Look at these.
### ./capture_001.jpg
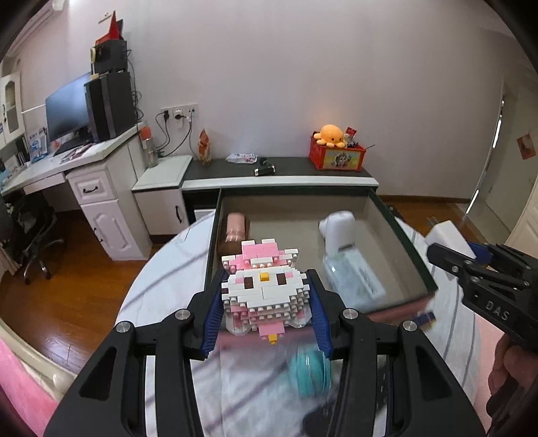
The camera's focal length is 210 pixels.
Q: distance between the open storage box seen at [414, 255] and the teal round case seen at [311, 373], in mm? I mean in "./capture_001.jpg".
215
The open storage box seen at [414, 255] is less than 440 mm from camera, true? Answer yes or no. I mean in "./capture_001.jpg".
yes
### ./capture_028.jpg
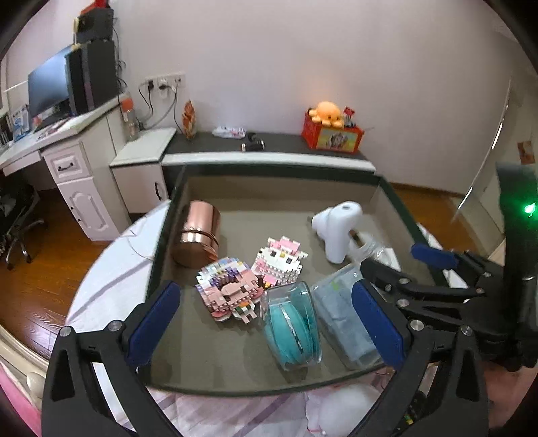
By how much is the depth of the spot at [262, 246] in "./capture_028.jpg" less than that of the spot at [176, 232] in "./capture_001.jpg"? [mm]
995
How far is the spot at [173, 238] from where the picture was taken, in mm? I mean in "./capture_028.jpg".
178
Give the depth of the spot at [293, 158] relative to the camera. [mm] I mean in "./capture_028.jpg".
1018
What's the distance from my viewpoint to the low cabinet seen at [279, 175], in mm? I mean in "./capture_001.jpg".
1161
